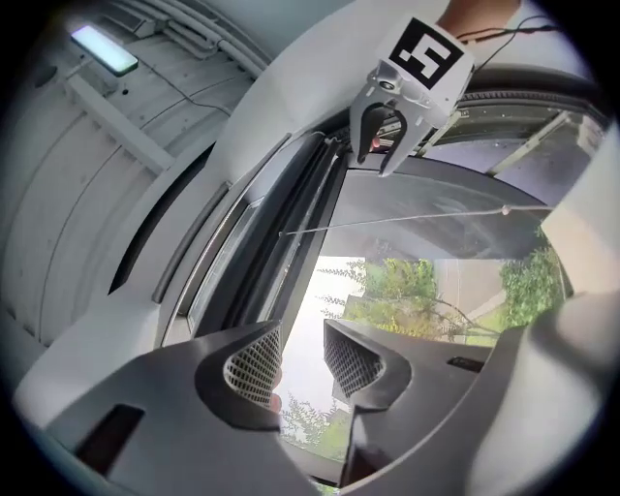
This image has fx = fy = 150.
Q1. closest to cam between the spot at 204,320 and the spot at 220,162? Answer in a sentence.
A1. The spot at 204,320 and the spot at 220,162 differ in depth, and the closer of them is the spot at 204,320.

Q2. distance from camera to the spot at 353,184? (Unit: cm) Answer in a sentence.
A2. The z-distance from the camera to the spot at 353,184 is 37.8 centimetres.

Q3. camera distance: the spot at 284,140 less than the spot at 236,275?
A3. No.

Q4. How far is the spot at 203,282 from me, looking through this camera? (Unit: cm) Answer in a sentence.
A4. The distance between the lens and the spot at 203,282 is 66.1 centimetres.

Q5. In this picture, how far from the camera is the spot at 192,236? (Unit: cm) Answer in a sentence.
A5. The spot at 192,236 lies at roughly 61.6 centimetres from the camera.

